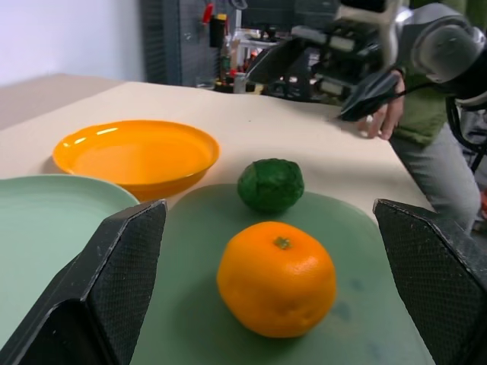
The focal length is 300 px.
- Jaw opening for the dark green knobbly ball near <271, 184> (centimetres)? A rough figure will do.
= 7
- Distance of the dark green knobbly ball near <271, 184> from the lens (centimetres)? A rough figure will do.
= 28
